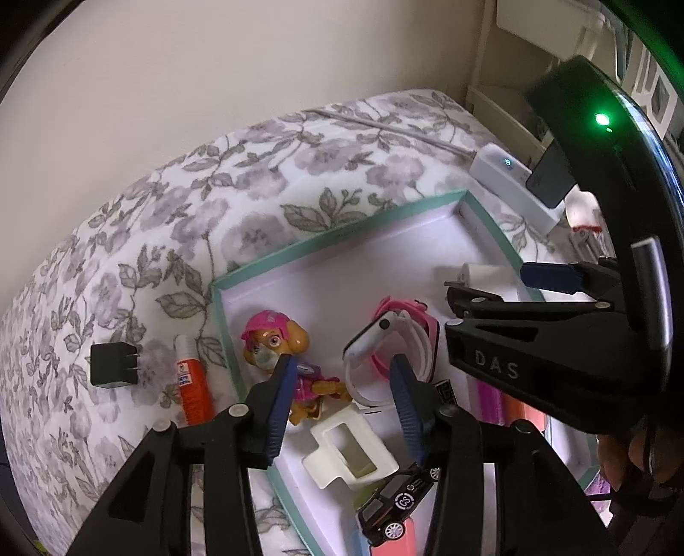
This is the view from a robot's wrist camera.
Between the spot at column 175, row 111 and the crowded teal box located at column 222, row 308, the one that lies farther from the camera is the spot at column 175, row 111.
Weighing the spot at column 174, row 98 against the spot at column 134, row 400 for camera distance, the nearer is the spot at column 134, row 400.
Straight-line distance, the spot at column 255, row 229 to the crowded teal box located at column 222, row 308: 8.8 cm.
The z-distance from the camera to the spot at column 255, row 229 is 23.3 cm.
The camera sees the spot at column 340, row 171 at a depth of 25.5 cm.
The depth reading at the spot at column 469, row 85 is 34.1 cm.
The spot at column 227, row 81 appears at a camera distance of 24.5 cm.
